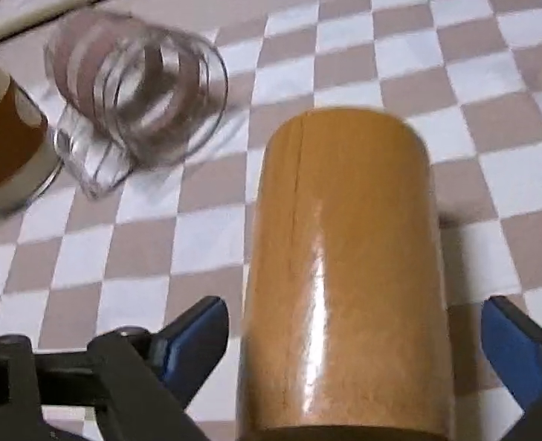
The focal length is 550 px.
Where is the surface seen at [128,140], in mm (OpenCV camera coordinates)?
(-85, -45, 318)

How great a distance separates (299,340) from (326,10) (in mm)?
306

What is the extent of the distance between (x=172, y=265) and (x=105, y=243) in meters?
0.053

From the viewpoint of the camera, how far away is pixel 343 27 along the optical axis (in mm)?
360

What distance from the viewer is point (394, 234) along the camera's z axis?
15.4 centimetres

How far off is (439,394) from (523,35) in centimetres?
25.2

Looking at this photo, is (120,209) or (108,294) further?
(120,209)

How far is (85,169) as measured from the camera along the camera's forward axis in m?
0.354

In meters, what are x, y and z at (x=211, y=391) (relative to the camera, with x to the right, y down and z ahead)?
(-0.026, 0.072, 0.226)

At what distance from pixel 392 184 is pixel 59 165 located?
27.6 centimetres

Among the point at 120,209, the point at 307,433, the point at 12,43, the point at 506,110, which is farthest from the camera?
the point at 12,43

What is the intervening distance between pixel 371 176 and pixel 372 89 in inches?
6.31

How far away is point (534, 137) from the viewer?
249mm

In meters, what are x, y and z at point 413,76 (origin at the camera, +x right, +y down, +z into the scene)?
(0.082, -0.083, 0.306)

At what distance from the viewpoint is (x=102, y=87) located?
0.291 meters

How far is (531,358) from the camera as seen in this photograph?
99mm

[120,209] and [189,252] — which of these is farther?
[120,209]

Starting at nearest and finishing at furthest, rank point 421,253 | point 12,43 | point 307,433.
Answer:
1. point 307,433
2. point 421,253
3. point 12,43

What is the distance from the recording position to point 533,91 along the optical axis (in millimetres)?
267

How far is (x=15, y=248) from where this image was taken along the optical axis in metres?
0.330

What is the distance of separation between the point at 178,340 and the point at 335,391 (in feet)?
0.129

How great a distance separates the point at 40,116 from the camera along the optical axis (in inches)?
14.13

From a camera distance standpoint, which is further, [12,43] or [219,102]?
[12,43]
